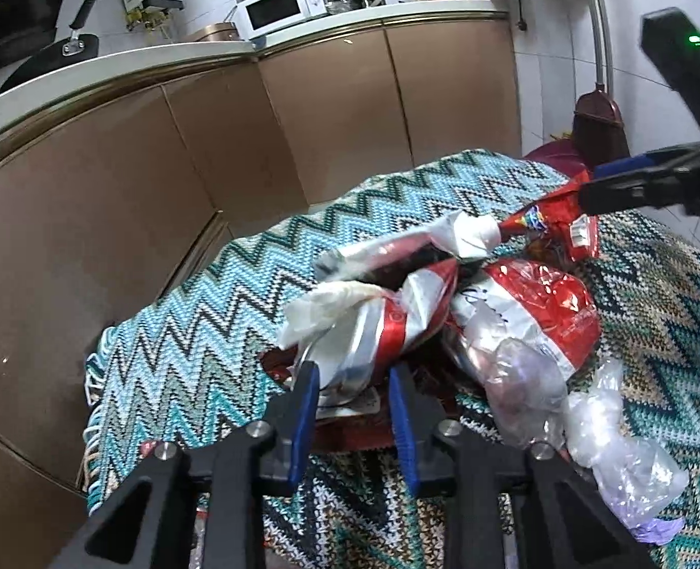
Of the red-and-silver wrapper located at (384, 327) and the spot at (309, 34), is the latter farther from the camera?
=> yes
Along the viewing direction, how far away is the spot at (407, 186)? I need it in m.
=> Around 0.358 m.
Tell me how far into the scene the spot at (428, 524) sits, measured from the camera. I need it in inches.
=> It's roughly 4.6 in from the lens.
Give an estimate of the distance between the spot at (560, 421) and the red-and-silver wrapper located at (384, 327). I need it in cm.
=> It's about 9.9 cm.
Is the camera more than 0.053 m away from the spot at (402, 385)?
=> yes
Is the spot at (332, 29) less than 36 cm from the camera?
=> no
